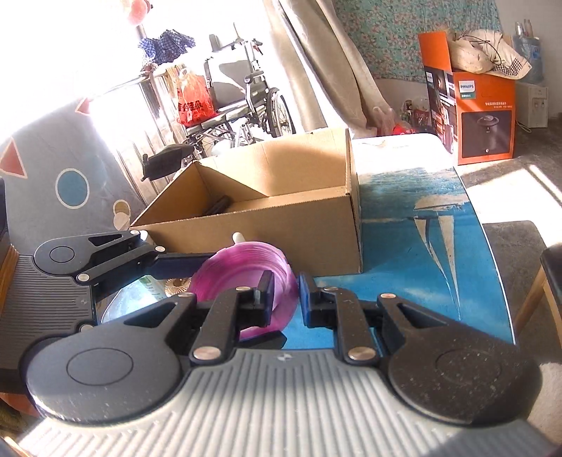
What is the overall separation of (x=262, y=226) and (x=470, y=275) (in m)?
0.254

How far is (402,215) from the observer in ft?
1.235

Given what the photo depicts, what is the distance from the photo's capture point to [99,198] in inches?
50.96

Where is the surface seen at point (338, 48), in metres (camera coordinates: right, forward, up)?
(0.287, 1.185, 0.895)

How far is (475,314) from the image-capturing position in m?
0.210

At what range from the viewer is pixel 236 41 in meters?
1.726

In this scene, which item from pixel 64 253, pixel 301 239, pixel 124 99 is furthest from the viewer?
pixel 124 99

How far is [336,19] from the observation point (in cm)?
106.1

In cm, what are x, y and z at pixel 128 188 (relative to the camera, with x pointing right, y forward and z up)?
(-103.5, 152.1, 18.2)

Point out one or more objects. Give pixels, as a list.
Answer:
- window (116,81)

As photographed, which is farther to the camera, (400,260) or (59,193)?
(59,193)

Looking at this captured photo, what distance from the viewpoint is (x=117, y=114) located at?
1482 mm

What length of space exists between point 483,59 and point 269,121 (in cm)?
136.0

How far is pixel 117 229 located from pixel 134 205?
22.2cm

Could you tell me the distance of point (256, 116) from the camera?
4.874ft

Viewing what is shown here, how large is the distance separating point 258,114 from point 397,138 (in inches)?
42.25

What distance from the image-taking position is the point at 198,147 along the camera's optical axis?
173.4cm

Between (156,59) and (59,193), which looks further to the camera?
(156,59)
